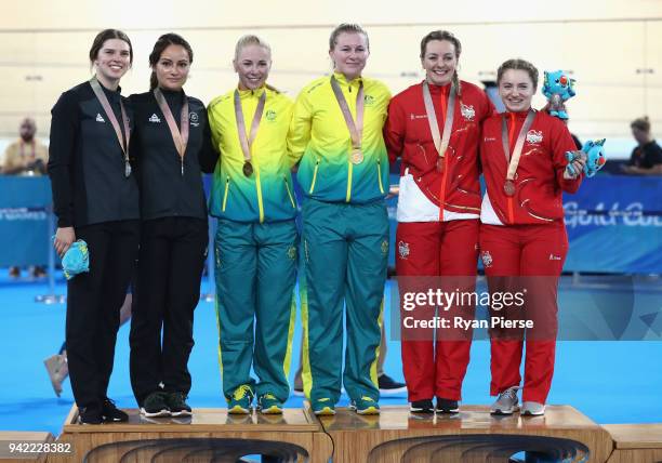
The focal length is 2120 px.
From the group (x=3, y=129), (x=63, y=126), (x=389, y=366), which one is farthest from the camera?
(x=3, y=129)

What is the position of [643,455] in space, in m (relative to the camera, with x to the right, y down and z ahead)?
(1.32, 0.95, 9.00)

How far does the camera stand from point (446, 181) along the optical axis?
31.2ft

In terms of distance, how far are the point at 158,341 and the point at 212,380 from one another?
406 centimetres

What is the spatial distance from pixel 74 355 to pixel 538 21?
63.5 feet

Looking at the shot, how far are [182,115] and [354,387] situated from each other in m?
1.49

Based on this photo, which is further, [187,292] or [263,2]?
[263,2]

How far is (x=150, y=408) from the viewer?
9359 millimetres

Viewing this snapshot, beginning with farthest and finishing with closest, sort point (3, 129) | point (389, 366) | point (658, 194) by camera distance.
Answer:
point (3, 129)
point (658, 194)
point (389, 366)

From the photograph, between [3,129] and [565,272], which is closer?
[565,272]

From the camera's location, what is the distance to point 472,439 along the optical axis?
920 cm

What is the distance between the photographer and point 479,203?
9.62 m

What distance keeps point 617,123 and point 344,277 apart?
18.9 metres

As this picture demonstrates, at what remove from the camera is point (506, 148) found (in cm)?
951

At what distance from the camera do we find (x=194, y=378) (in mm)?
13711

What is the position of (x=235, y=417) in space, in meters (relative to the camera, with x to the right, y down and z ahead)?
(-0.43, 0.83, 9.48)

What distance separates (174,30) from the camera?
2948cm

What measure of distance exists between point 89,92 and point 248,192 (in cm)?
85

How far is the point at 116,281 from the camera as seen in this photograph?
30.1ft

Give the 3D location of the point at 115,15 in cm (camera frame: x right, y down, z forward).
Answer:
(-307, -307, 3019)

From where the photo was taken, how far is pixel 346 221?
9.52m

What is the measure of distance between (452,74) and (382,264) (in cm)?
92
